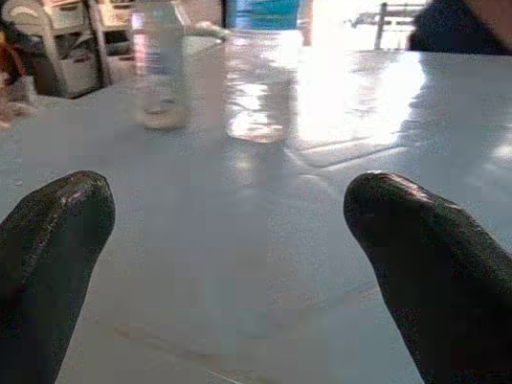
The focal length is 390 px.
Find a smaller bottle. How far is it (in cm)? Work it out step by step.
Pixel: (158, 29)
Edges: (133, 48), (182, 44)
Apparent size = √((182 − 133)² + (48 − 44)²) = 49 px
True size ≈ 4.4 cm
Distance from the camera = focal length × true size ÷ apparent size = 390 × 4.4 ÷ 49 = 35.0 cm
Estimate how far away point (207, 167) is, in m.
0.30
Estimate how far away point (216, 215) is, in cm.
24.1
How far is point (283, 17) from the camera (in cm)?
28.7
